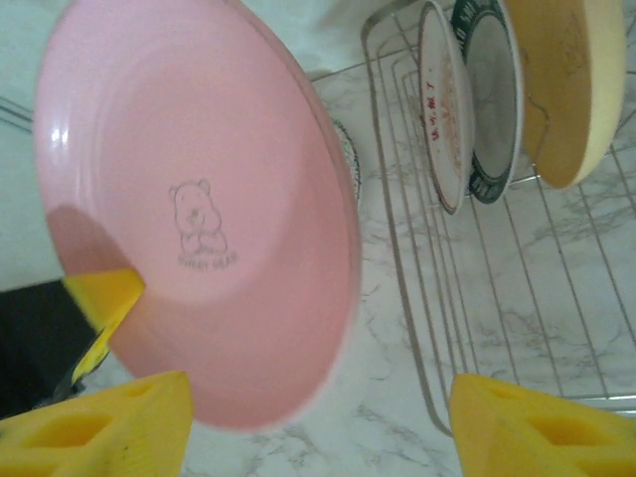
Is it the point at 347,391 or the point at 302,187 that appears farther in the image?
the point at 347,391

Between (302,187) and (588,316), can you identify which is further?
(588,316)

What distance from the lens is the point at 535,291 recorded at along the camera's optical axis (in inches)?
14.28

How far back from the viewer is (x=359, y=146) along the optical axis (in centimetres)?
50.3

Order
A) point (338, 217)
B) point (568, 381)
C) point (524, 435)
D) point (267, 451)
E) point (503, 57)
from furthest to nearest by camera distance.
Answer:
point (267, 451) > point (568, 381) > point (503, 57) > point (338, 217) > point (524, 435)

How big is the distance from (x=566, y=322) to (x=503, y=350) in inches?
2.35

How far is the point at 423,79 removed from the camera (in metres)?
0.408

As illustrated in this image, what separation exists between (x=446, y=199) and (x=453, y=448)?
237 mm

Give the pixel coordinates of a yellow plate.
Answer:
(561, 79)

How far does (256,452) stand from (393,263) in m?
0.283

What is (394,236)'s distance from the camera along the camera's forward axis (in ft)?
1.459

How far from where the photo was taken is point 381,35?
48.3 cm

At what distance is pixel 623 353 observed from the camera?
12.55 inches

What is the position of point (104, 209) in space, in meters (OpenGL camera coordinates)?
(-0.121, 0.019, -0.222)

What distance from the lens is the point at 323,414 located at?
17.36 inches

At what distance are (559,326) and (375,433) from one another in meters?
0.209

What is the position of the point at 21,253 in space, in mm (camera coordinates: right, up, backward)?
(-535, -22, -699)

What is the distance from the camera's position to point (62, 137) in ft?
0.671
